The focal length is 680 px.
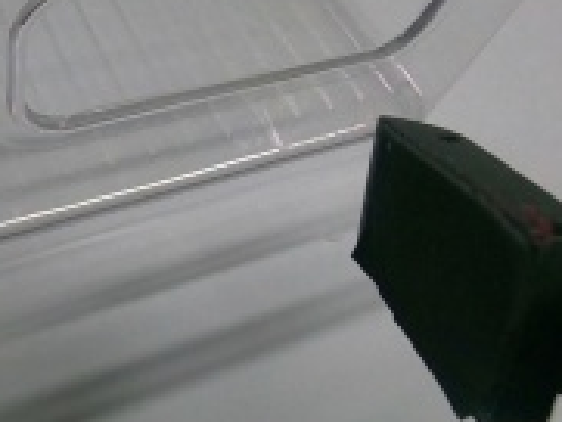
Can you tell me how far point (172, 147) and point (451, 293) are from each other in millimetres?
84

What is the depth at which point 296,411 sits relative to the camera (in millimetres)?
144

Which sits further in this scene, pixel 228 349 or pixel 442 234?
pixel 228 349

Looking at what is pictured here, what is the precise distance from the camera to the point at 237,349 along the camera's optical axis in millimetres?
146

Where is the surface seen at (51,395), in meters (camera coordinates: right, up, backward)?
(-0.045, -0.037, -0.127)

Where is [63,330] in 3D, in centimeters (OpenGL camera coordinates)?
(-4.5, -2.5, -13.5)

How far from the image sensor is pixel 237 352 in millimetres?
146

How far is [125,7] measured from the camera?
7.25 inches

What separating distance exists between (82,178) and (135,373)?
0.045 m

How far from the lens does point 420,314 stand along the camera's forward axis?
10.1 centimetres

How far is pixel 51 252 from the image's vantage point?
5.58 inches

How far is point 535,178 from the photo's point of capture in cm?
20.2

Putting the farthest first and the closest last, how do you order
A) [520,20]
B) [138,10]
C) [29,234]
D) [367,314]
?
[520,20], [138,10], [367,314], [29,234]

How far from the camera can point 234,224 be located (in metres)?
0.162

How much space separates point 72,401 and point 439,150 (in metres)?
0.082

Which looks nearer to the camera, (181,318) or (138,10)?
(181,318)

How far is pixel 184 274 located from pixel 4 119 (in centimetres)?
5.9
